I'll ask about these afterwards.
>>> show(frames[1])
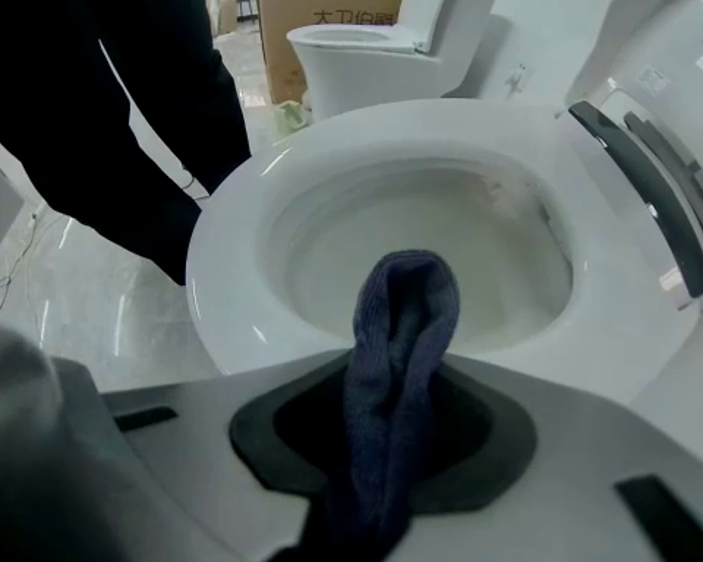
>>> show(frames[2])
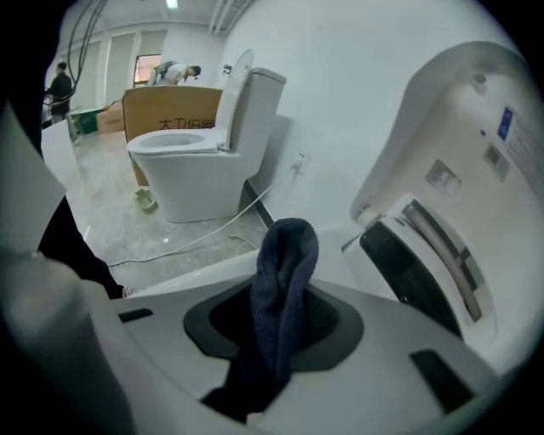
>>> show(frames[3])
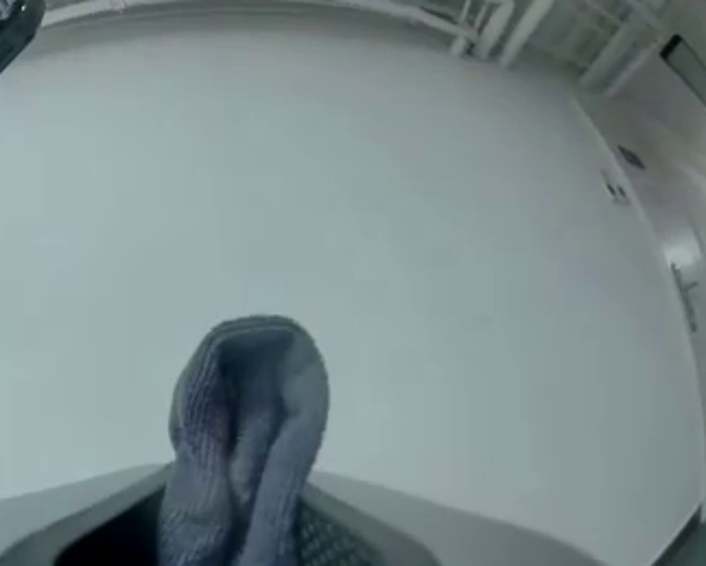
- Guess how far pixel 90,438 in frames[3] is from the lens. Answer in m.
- The depth is 0.405 m.
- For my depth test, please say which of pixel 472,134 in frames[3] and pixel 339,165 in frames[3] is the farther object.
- Pixel 472,134 in frames[3] is further away.
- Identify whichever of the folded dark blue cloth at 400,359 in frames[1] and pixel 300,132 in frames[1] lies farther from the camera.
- Pixel 300,132 in frames[1] is more distant.
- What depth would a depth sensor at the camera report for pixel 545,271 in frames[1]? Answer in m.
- Roughly 0.275 m.
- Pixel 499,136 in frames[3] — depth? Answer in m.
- I'd estimate 1.228 m.
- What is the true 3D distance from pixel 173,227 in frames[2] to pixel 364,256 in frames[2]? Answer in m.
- Approximately 0.805 m.
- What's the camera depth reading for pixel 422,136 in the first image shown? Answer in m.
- 0.206 m from the camera.
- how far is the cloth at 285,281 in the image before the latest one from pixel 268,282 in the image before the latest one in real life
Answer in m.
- Roughly 0.014 m.
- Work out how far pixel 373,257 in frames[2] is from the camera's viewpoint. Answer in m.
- Roughly 0.116 m from the viewpoint.
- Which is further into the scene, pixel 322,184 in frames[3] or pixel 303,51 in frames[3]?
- Pixel 303,51 in frames[3], it's more distant.
